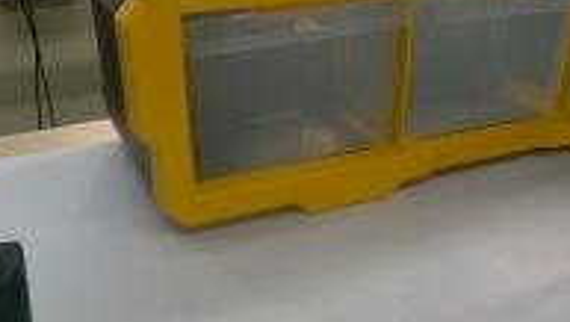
viewer distance to point (305, 252)	12.2 in
distance from the organizer at (287, 184) to point (414, 81)	3.6 in
the organizer at (287, 184) z-depth	12.9 in
point (13, 276) camera distance	3.4 in
viewer distance to point (33, 205)	13.8 in
farther from viewpoint point (379, 149) vs point (181, 51)	Point (379, 149)
measured depth of point (414, 81)	14.0 in
